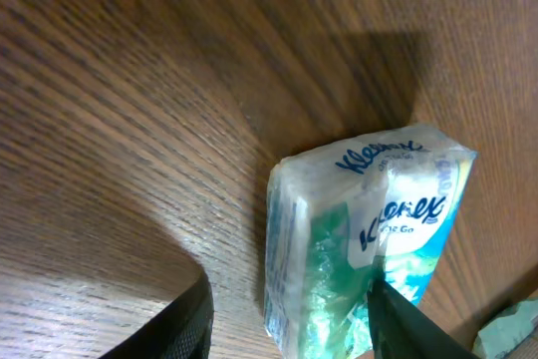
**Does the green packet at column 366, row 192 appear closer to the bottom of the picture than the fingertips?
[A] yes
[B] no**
B

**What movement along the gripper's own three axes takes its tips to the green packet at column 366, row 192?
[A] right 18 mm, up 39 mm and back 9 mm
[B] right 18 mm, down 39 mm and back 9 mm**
A

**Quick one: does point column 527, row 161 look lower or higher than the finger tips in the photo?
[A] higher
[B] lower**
A

